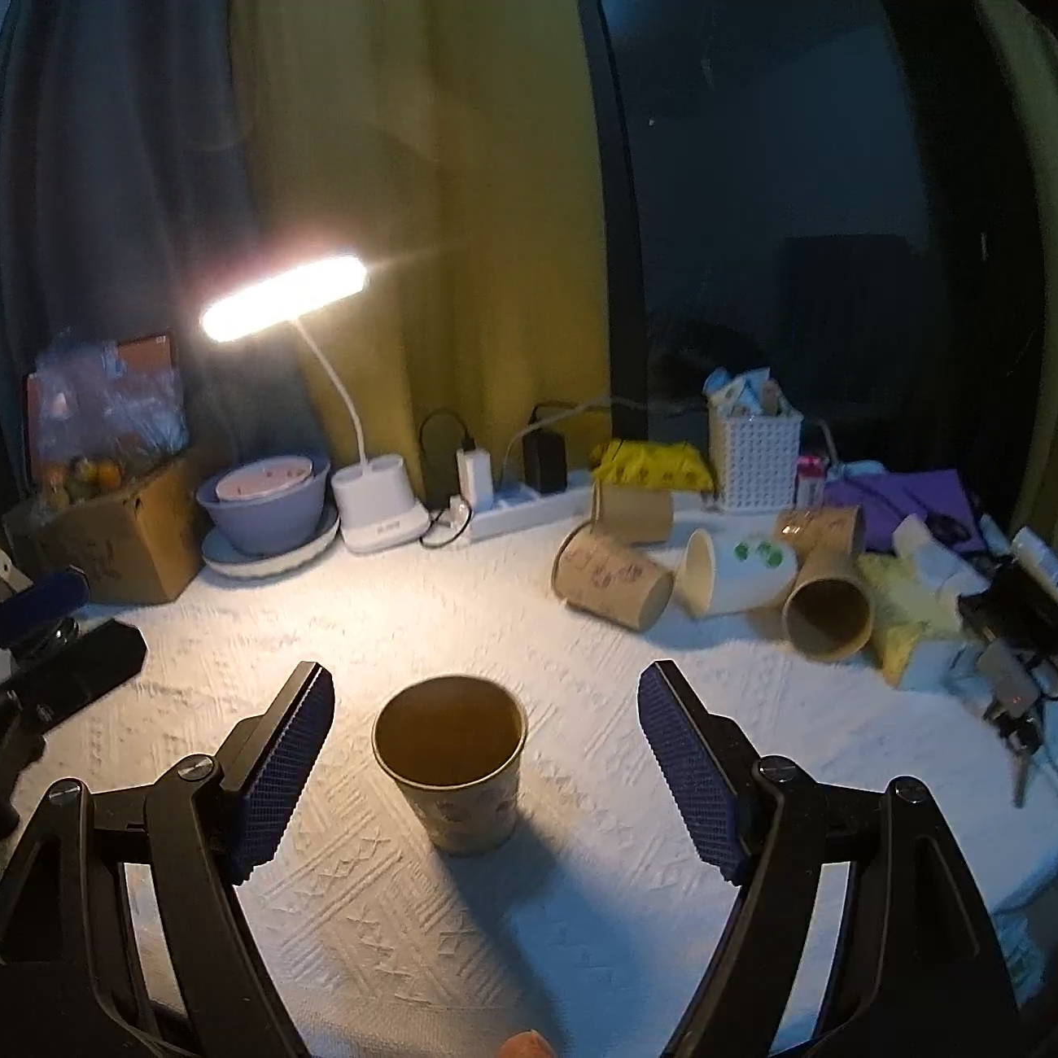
With the cup as the goal, is the required motion of the purple bowl located at (277,523) to the left or to the right in the image?
Options: left | right
right
When the lamp is moved to the white basket located at (752,449), does it go right or left in the photo?
Options: right | left
right
If someone slid the white cloth located at (580,934) over to the purple bowl located at (277,523), would it travel up or down in the frame?
Options: down | up
up
Can you tell whether the cup is farther from the camera or closer to it than the lamp?
Options: closer | farther
closer
So in this shot, is the white cloth located at (580,934) right or left of the lamp?
Options: right | left
right
The cup is the goal: which vertical direction on screen gets the white cloth located at (580,934) there?
Options: up | down
up
In image coordinates, must the white cloth located at (580,934) move up or down to reach the white basket located at (752,449)?
Options: down | up
up
